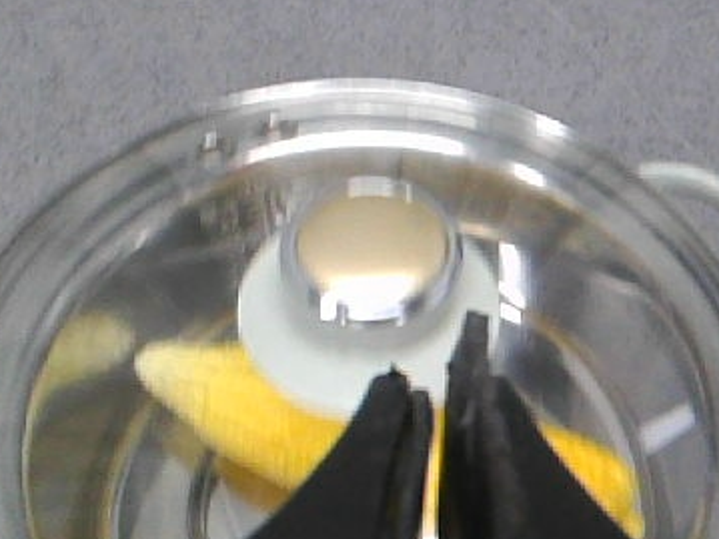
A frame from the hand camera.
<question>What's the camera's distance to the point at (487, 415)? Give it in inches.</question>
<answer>approximately 4.2 inches</answer>
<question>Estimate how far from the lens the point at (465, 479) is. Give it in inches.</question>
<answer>approximately 4.1 inches</answer>
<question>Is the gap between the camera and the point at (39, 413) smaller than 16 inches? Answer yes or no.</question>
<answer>yes</answer>
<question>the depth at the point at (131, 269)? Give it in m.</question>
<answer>approximately 0.351 metres</answer>
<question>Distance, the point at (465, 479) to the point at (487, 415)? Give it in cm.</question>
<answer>approximately 0.7 centimetres</answer>
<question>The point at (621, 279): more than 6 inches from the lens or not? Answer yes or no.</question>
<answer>yes</answer>
